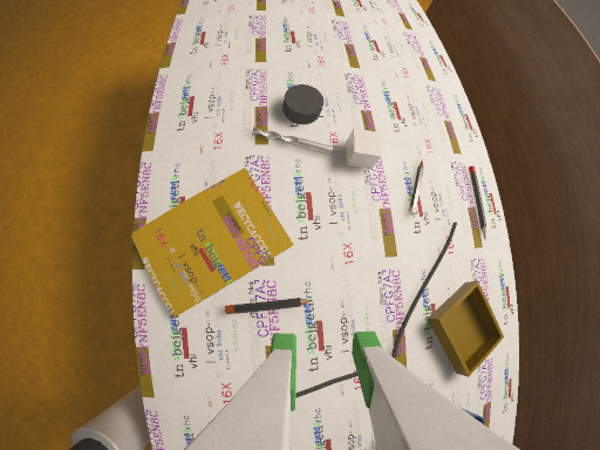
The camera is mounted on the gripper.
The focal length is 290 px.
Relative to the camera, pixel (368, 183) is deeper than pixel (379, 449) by 331 mm.
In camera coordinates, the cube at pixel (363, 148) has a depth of 366 mm.
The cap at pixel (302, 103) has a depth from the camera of 383 mm.
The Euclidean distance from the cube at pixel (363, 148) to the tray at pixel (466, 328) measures 306 mm.
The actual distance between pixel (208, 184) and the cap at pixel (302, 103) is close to 174 mm.
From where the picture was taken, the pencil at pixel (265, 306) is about 326 mm away.
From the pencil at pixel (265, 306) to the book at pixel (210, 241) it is 101 mm.
